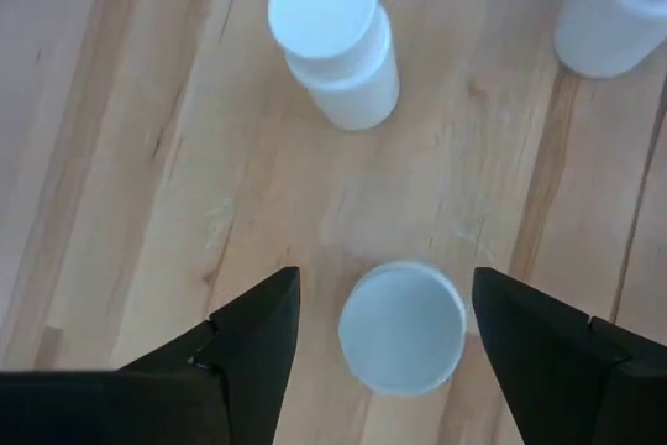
gripper move toward the pill bottle at (402, 328) ... right by 0.00m / down by 0.01m / back by 0.00m
